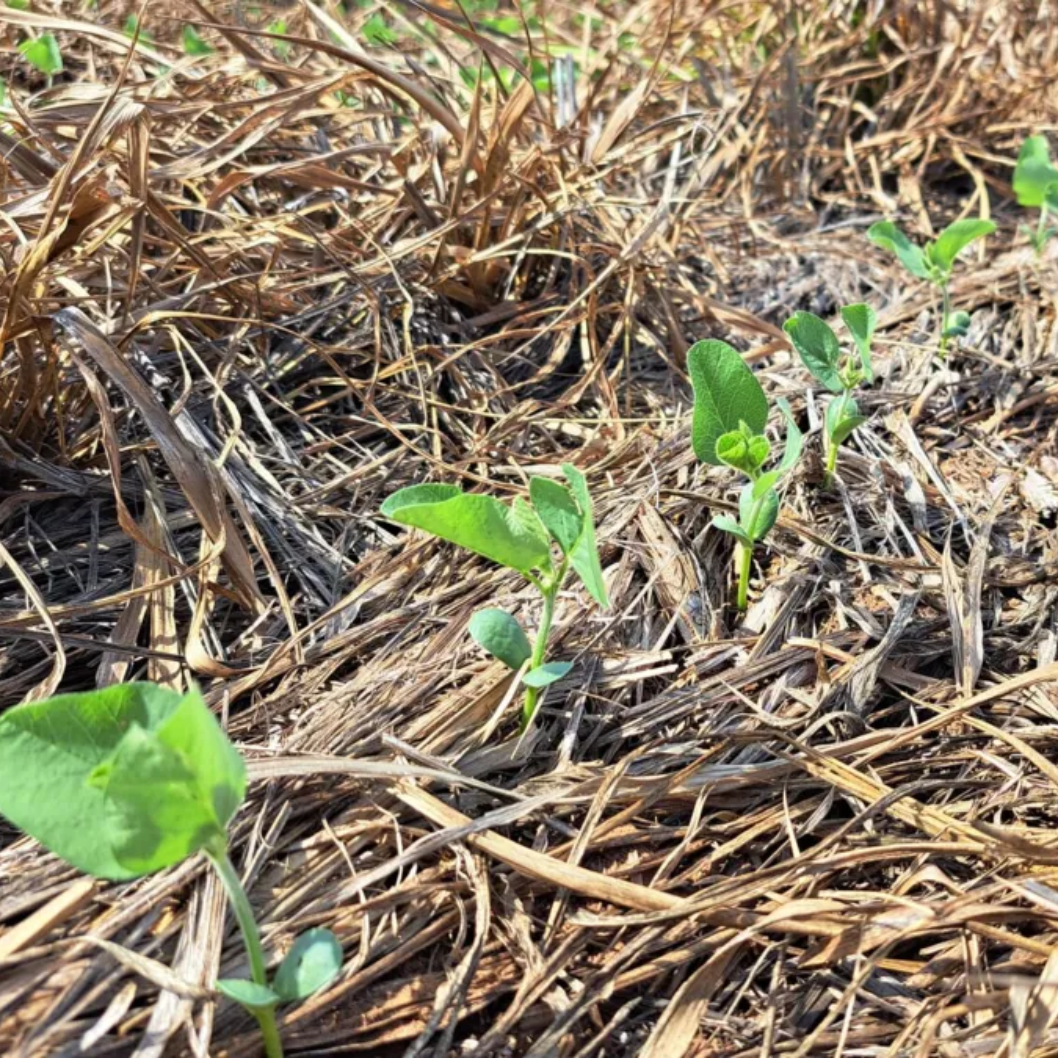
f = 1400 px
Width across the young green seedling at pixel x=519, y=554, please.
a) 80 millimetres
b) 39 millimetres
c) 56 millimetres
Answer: c
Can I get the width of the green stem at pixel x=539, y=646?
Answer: 4 millimetres
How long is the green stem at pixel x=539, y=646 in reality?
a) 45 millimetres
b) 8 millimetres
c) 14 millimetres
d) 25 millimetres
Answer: a
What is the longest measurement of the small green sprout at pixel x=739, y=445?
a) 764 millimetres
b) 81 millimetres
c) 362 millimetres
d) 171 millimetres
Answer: b
